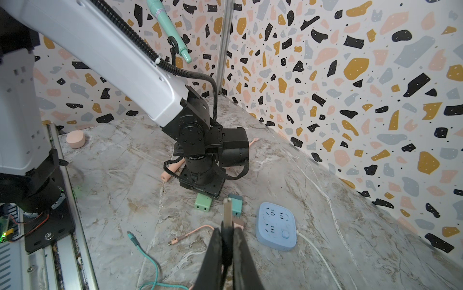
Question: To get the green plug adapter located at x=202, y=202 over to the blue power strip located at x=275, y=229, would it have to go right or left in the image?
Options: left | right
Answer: right

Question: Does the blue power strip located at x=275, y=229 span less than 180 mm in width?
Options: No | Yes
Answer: Yes

